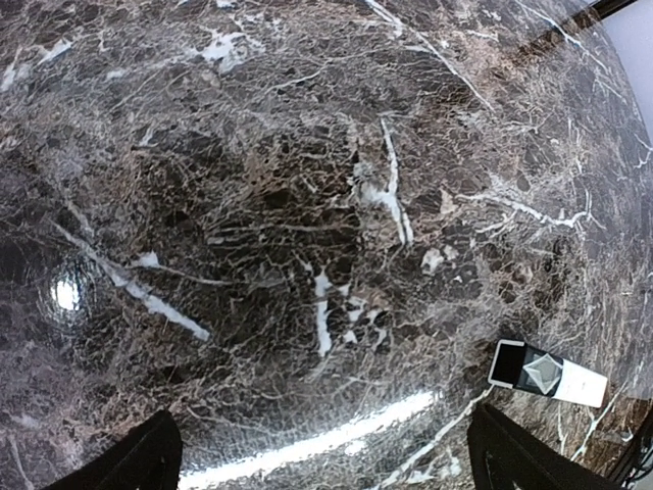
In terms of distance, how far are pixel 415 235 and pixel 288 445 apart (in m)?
0.13

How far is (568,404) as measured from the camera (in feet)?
0.76

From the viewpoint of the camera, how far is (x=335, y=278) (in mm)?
166

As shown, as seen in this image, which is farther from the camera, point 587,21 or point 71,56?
point 587,21

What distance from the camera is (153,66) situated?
144 mm

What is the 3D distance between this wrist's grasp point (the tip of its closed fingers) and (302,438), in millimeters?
71

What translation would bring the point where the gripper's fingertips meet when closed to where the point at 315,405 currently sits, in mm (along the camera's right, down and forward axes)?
(-3, 22, 63)

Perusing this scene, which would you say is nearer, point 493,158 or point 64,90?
point 64,90

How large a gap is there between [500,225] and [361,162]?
0.11m

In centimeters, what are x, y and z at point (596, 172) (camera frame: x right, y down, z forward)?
(29.6, -7.9, 28.4)

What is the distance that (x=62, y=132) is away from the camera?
0.13 meters

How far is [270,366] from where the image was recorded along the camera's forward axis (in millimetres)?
151

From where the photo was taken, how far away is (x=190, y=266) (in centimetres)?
14.3

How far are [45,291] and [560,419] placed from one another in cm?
36.8

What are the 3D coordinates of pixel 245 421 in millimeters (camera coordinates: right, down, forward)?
(-33, 79, 144)

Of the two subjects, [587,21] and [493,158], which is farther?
[587,21]

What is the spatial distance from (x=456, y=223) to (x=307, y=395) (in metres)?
0.13

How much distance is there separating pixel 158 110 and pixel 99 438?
15.3 cm

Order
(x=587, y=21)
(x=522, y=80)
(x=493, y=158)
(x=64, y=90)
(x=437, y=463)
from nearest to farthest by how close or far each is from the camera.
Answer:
(x=64, y=90) → (x=437, y=463) → (x=493, y=158) → (x=522, y=80) → (x=587, y=21)

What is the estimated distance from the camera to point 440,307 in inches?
7.34

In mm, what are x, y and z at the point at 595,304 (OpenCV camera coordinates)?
(263, 55, 257)

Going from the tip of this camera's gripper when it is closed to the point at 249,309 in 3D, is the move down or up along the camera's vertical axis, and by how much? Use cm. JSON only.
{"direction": "up", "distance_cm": 2.6}

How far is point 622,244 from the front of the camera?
0.30 metres

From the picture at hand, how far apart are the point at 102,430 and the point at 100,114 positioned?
14.3cm

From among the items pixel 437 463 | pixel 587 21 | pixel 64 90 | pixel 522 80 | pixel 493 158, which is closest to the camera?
pixel 64 90

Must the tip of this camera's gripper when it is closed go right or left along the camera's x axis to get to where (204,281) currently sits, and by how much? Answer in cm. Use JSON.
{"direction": "left", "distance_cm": 5.1}

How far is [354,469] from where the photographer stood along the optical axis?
0.16 meters
